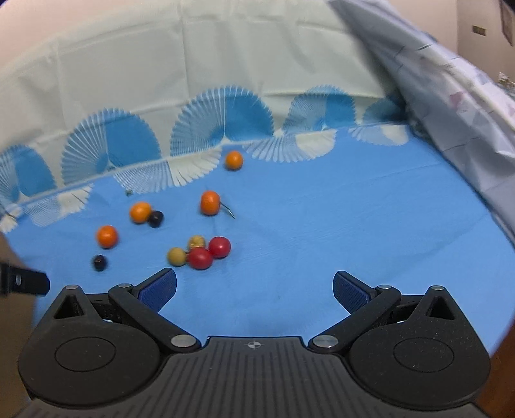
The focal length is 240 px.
Swinging the camera left or right: which one points it more away from the blue cloth seen at (392, 215)? Return JSON. Answer: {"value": "left"}
Which of the red tomato seen at (219, 247) or the smaller mandarin seen at (235, 159) has the larger y coordinate if y increases downward in the image? Return JSON. Answer: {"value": "the red tomato"}
For which would a laser rangefinder at the camera measure a longer light flight time: the red tomato seen at (219, 247) or the smaller mandarin seen at (235, 159)? Return JSON. Answer: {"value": "the smaller mandarin"}
If an object sitting exactly at the photo's centre swapped places with the blue cloth seen at (392, 215), which way would that object move, left or right? Return JSON. Answer: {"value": "right"}
Cutting away the image from the bottom up, is the red tomato seen at (219, 247) gone before the smaller mandarin seen at (235, 159)? Return JSON. Answer: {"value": "yes"}
